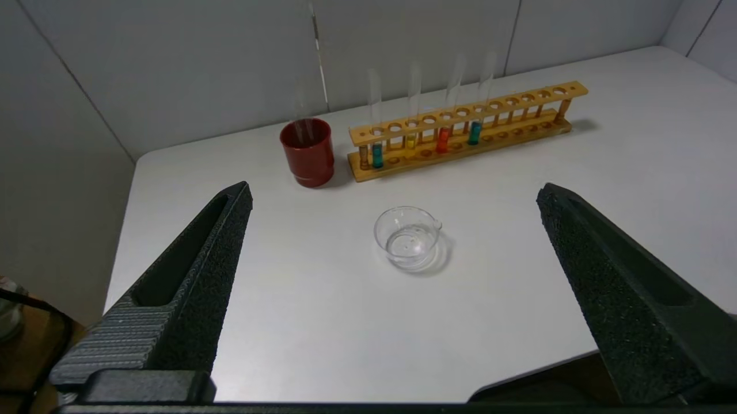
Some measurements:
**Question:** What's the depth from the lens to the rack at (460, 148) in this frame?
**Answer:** 64.7 cm

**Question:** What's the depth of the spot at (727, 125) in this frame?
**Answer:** 65.5 cm

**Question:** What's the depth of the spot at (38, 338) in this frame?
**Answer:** 138.7 cm

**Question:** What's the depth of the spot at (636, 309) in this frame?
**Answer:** 7.7 cm

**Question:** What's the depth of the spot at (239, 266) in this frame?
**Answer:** 53.5 cm

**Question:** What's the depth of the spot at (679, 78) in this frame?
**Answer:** 75.3 cm

